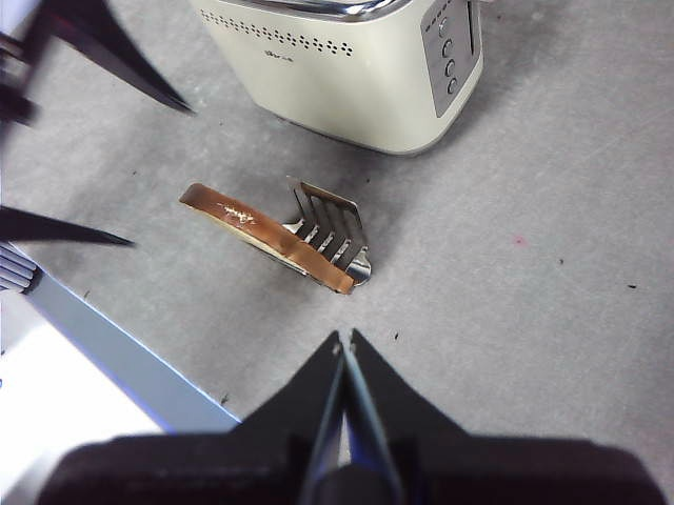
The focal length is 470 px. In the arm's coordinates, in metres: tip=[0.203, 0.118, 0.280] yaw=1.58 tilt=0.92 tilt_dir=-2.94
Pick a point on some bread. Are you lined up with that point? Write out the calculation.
Bread: at (264, 233)
Where the gripper would land if lowered straight down: (430, 470)
Error right in the image ≈ -0.090 m
Error up in the image ≈ 0.134 m
Image right, in the arm's axes = (cos(yaw), sin(yaw)) = (cos(1.58), sin(1.58)) = (-0.009, 1.000)
Image up, in the arm's axes = (-sin(yaw), cos(yaw)) = (-1.000, -0.009)
Move = error right · image right + error up · image up = -0.090 · (-0.009, 1.000) + 0.134 · (-1.000, -0.009) = (-0.133, -0.091) m
Target = tip + move = (0.203, 0.118) + (-0.133, -0.091) = (0.070, 0.027) m
Length of the move = √((-0.133)² + (-0.091)²) = 0.161 m
Lined up (within 0.02 m)? 0.161 ≥ 0.02, so no
